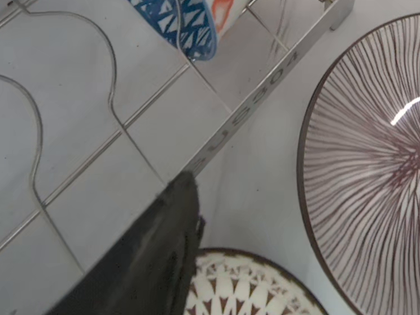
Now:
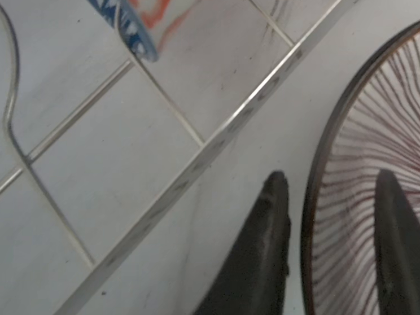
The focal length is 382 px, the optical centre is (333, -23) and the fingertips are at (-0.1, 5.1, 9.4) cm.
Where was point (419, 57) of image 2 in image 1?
[368, 56]
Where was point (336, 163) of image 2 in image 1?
[318, 133]
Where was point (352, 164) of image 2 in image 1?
[330, 133]
